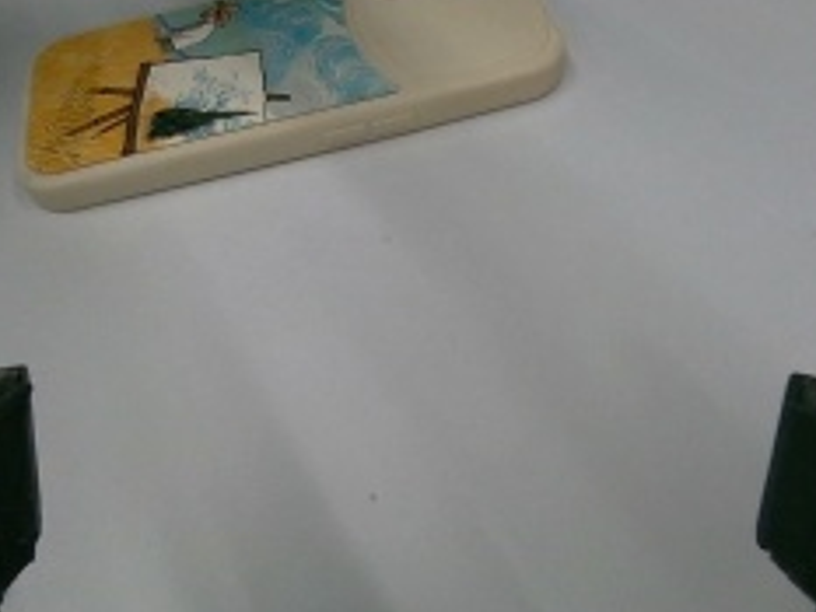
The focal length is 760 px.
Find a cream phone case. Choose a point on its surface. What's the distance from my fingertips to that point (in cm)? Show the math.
Where the fingertips would meet: pixel (381, 379), depth ≈ 11.2 cm
Cream phone case: pixel (264, 78), depth ≈ 23.4 cm
Forward = object depth - fingertip depth = 23.4 - 11.2 = 12.2 cm
Right of the fingertips ≈ -2.6 cm
Down from the fingertips ≈ -8.6 cm
Straight-line distance = sqrt(forward^2 + right^2 + down^2) = sqrt(12.2^2 + (-2.6)^2 + (-8.6)^2) = 15.2 cm
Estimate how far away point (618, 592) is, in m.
0.14
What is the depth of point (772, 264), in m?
0.18
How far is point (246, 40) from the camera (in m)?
0.25
